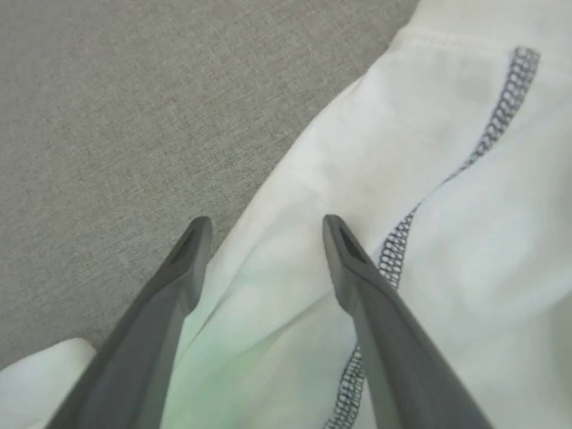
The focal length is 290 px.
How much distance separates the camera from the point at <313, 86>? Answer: Estimated at 13.0 cm.
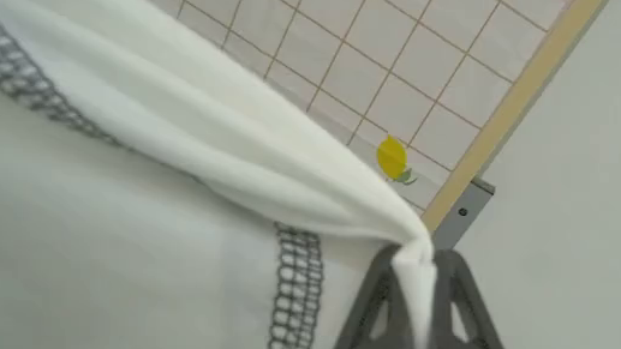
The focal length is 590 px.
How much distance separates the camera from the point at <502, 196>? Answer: Estimated at 72.5 cm.
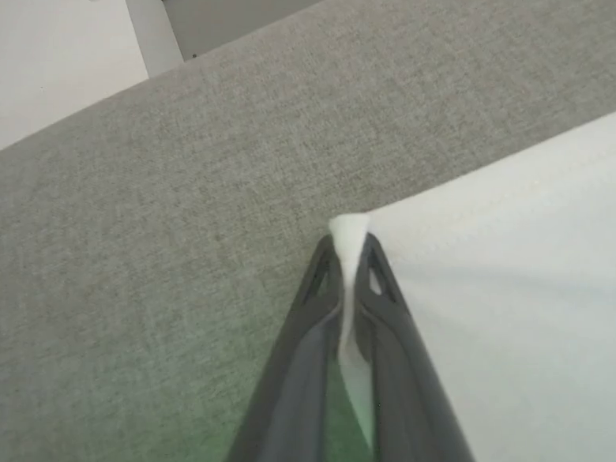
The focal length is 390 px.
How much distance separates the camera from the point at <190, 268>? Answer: Estimated at 10.7 cm.
